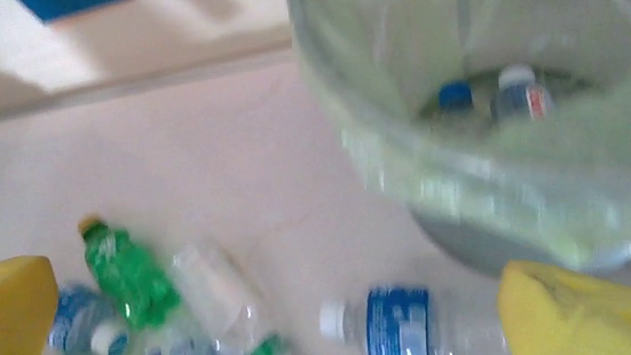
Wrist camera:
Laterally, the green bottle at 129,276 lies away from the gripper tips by 15 centimetres to the left.
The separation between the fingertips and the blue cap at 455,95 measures 40 centimetres.
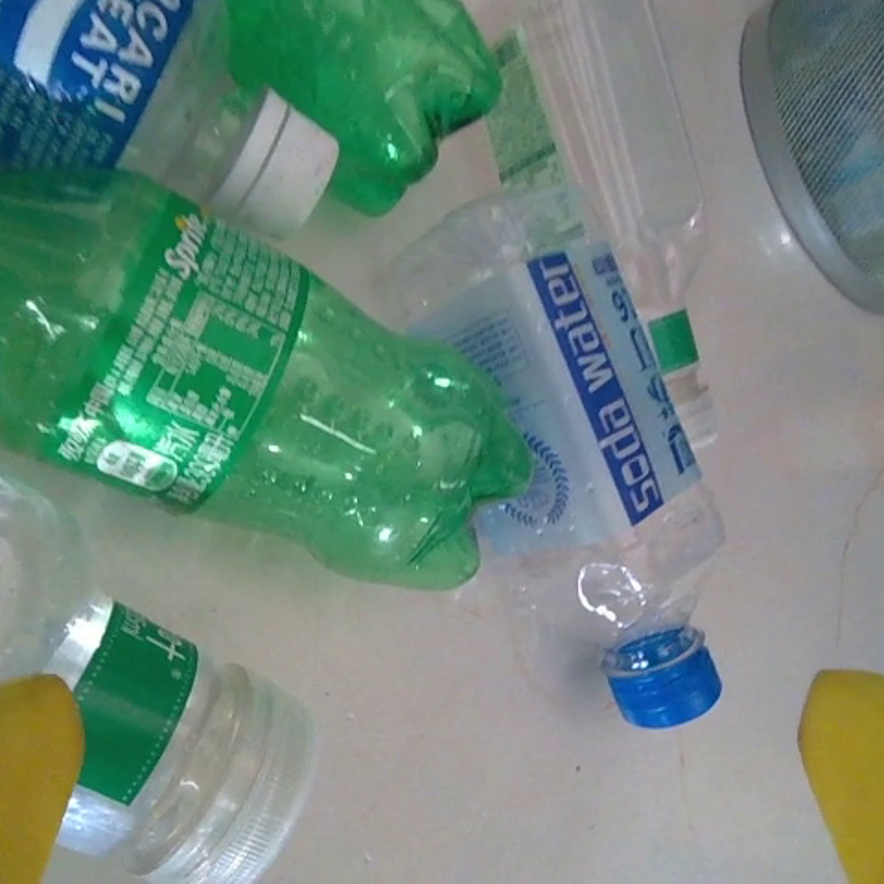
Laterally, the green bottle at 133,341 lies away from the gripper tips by 5 centimetres to the left.
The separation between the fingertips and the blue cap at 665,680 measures 14 centimetres.
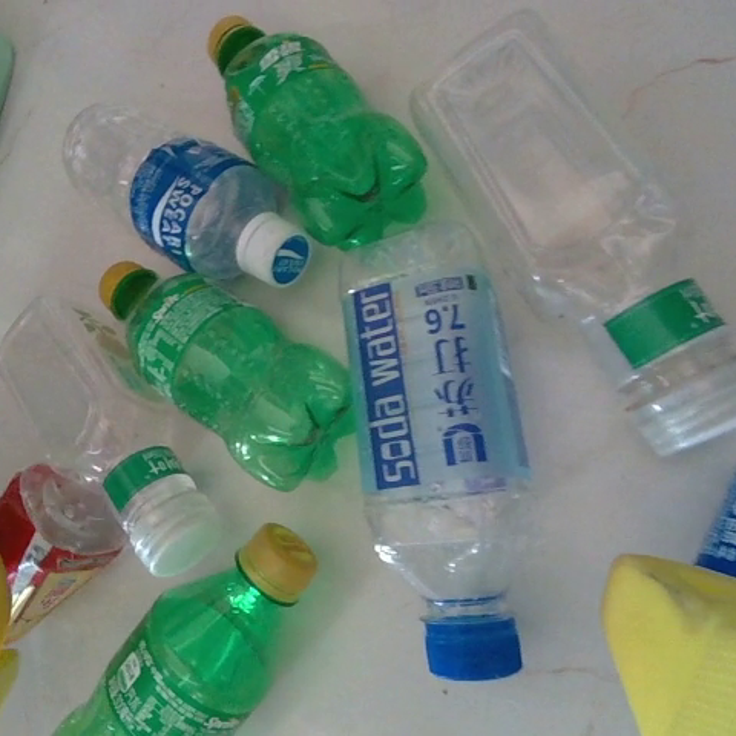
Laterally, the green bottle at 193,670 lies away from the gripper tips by 4 centimetres to the left.
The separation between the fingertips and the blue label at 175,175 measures 24 centimetres.
